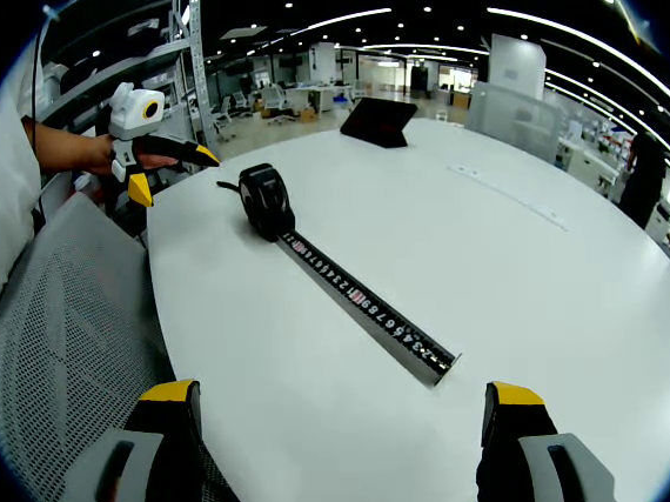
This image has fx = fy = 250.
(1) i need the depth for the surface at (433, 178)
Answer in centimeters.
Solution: That's 43 cm.
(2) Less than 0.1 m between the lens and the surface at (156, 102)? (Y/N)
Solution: N
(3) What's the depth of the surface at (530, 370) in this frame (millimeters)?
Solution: It's about 152 mm away.
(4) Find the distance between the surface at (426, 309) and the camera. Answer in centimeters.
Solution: Somewhere near 22 cm.
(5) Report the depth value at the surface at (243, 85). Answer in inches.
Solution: Close to 175 in.
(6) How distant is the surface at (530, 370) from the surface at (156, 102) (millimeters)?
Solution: The distance is about 526 mm.
